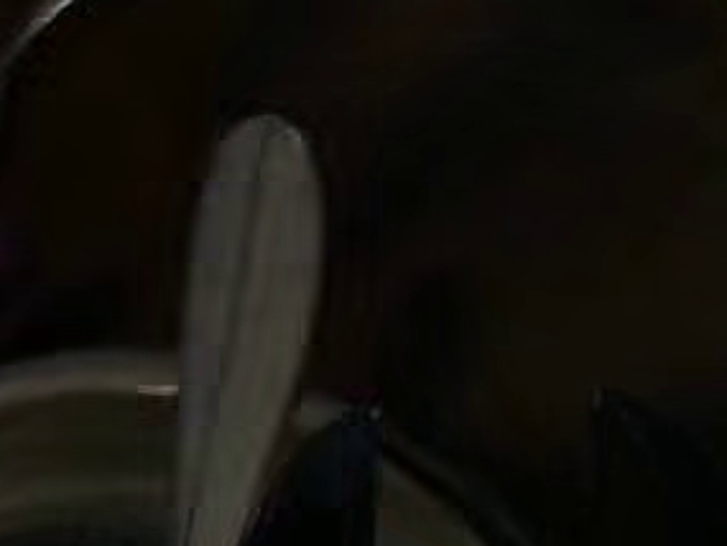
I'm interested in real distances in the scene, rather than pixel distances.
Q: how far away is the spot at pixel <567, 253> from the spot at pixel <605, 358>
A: ~22 millimeters
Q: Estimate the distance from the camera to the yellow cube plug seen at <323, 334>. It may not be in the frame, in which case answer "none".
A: none
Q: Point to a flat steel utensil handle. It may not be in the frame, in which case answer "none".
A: <248, 304>
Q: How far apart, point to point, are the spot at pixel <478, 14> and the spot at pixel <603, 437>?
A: ~135 millimeters
